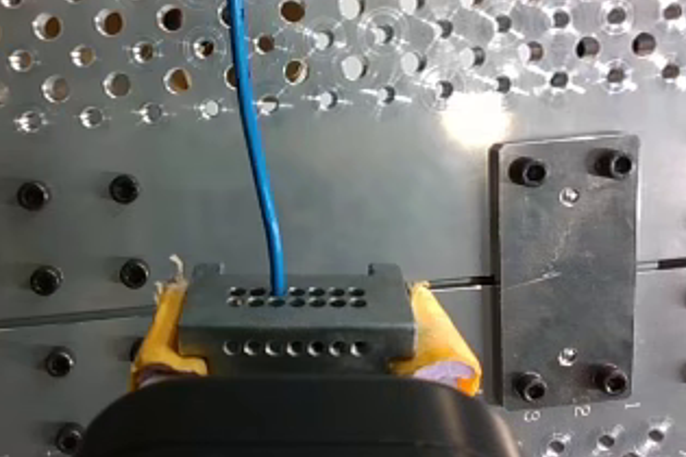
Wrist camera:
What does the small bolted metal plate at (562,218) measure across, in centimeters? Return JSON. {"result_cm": 5.0}
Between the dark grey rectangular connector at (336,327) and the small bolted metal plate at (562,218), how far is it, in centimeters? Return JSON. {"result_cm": 15.3}
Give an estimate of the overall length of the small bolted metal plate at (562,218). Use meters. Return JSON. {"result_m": 0.098}
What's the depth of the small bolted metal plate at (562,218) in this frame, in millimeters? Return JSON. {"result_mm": 232}
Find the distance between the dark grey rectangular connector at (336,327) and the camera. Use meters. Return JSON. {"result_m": 0.110}
